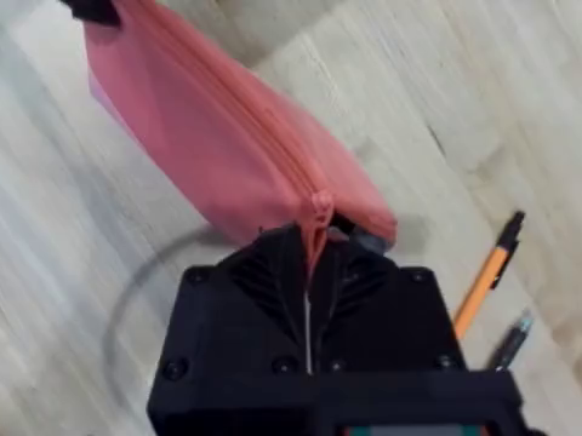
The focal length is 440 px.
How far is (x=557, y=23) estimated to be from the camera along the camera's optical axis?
0.347 metres

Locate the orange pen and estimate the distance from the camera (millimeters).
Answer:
[488,273], 341 millimeters

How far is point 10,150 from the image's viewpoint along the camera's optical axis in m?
0.322

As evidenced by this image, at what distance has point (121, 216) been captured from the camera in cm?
32.8

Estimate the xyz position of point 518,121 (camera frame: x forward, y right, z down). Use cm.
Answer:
(34.7, 18.2, -7.7)

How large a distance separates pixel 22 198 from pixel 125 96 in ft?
0.363

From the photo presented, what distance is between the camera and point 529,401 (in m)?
0.355

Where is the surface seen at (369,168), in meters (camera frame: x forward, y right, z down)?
(0.339, 0.060, -0.038)

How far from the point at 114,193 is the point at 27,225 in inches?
2.54

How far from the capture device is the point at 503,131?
1.137ft

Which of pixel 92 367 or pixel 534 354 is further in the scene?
pixel 534 354

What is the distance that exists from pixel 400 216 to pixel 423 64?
12.0 cm

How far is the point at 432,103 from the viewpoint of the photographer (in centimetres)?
34.2

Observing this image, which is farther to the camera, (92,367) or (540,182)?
(540,182)

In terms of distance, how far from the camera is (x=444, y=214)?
34.5 centimetres

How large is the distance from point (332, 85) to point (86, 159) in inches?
7.46

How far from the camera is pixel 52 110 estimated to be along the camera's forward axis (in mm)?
324
